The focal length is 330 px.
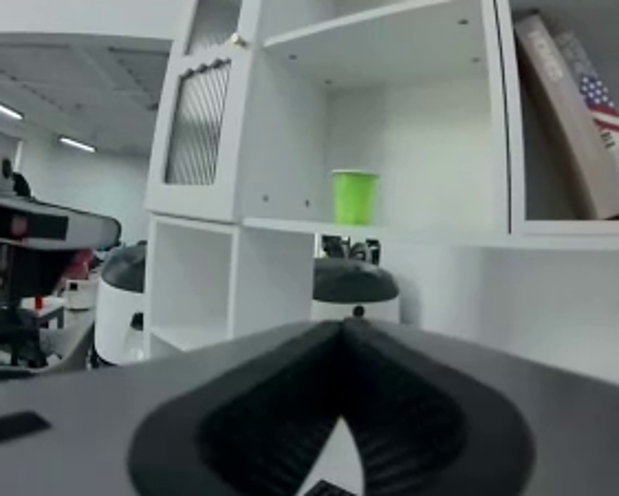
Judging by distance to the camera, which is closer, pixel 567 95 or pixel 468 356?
pixel 468 356

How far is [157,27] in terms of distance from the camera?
184.1cm

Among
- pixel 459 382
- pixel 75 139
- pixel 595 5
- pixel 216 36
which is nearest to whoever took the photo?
pixel 459 382

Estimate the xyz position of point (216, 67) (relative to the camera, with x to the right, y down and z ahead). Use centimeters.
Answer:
(-19.5, -35.0, 58.9)

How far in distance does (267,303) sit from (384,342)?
0.542 metres

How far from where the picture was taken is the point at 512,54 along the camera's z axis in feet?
0.967

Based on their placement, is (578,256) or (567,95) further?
(578,256)

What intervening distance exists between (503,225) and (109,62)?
3.304 m

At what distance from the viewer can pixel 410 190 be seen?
24.44 inches

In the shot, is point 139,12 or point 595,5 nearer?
point 595,5

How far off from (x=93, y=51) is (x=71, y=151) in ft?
14.386

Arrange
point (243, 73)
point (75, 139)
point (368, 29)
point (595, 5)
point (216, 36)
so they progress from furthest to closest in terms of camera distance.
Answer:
point (75, 139)
point (216, 36)
point (243, 73)
point (368, 29)
point (595, 5)

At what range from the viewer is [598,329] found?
1.857 feet

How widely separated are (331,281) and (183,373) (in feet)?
4.405

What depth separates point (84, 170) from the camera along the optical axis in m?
5.898

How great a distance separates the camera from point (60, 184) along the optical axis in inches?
224.53

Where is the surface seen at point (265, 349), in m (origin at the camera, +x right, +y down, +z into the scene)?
(-0.013, 0.031, 0.105)

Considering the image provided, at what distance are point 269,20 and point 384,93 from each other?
284 millimetres

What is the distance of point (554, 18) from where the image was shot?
0.308 m

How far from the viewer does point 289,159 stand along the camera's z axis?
63.5 centimetres

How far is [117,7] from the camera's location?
1.798m

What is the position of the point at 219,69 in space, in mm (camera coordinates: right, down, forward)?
(-188, -342, 584)

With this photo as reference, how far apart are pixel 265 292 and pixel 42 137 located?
711.6cm
